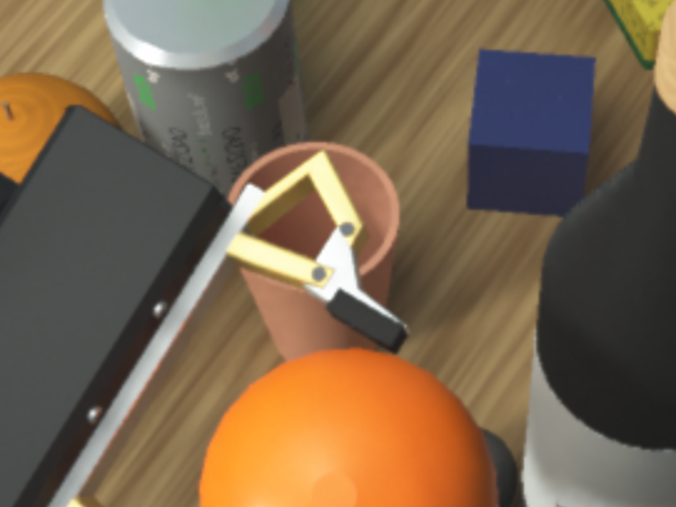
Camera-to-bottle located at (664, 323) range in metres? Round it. 0.45
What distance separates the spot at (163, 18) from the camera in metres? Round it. 0.64
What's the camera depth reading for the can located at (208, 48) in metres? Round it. 0.64
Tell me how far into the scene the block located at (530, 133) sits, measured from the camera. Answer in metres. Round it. 0.68
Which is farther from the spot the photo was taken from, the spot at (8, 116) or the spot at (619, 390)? spot at (8, 116)
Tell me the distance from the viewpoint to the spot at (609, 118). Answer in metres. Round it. 0.74
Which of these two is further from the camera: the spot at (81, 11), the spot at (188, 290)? spot at (81, 11)
